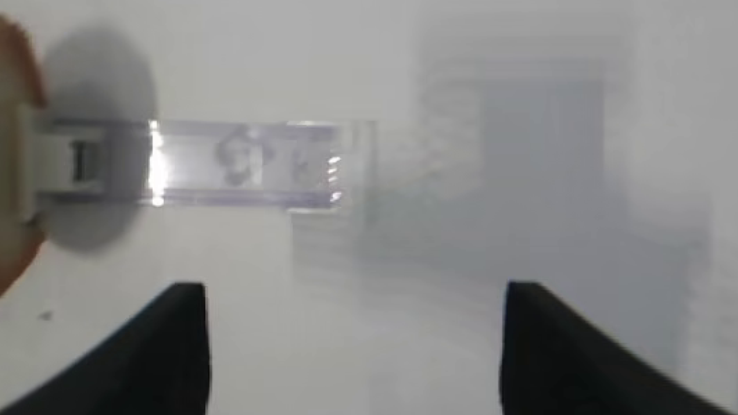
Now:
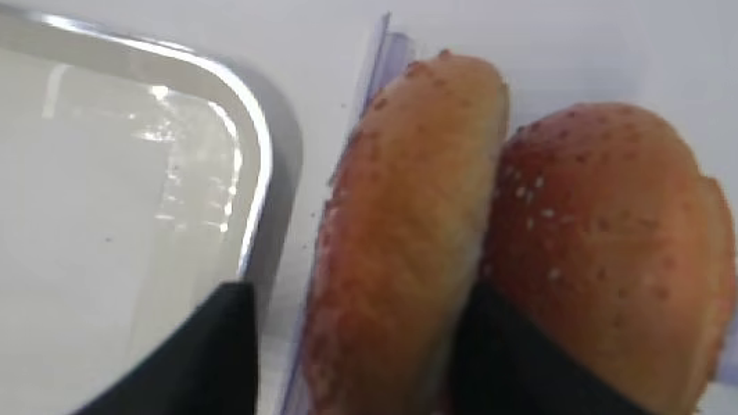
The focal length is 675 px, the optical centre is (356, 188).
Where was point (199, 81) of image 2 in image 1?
out of view
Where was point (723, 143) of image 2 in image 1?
[208, 29]
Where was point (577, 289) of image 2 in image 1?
out of view
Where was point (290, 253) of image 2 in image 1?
out of view
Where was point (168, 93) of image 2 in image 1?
out of view
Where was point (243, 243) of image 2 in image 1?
out of view
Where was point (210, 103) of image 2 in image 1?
out of view
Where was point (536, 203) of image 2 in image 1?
out of view
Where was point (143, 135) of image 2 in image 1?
out of view
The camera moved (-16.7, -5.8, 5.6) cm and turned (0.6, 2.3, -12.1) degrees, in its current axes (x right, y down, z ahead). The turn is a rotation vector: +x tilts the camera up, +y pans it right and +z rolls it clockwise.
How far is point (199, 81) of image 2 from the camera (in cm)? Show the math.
Same point in image 1: out of view, so can't triangulate
Estimated depth ~ 18.9 cm
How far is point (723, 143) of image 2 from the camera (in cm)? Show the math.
Same point in image 1: (208, 29)
Lens distortion: small
With the camera's turn undone = (208, 29) rotated by (-0.6, -2.3, 12.1) degrees = (216, 5)
Parallax in x = 216 - 723 = -507 px
Pixels from centre = 216 - 356 = -140 px
Depth = (focal length * move right - pixels from centre * move ahead) / parallax = (675 * (-16.7) - (-140) * 5.6) / (-507) = (-11272.5 - (-784)) / (-507) = -10488.5 / (-507) = 20.7 cm
